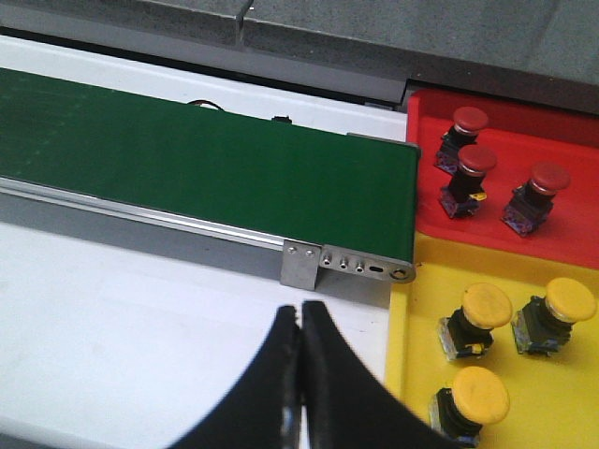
Suppose scene points in front of the lens get negative z values. Which object's z is the maximum of the two, the yellow button at (481, 398) or the red button at (477, 158)?
A: the yellow button B: the red button
A
If a ripple spread out evenly in all directions from the camera, which object would it pass first, the red button at (477, 158) or the yellow button at (481, 398)?
A: the yellow button B: the red button
A
Sliding a ruler held flat across the picture from its bottom edge upward, which of the red button at (477, 158) or the yellow button at (481, 398) does the ruler reach first?
A: the red button B: the yellow button
B
Sharing only one half of the picture, right or left, which half would mostly show the yellow tray at (554, 390)?
A: left B: right
B
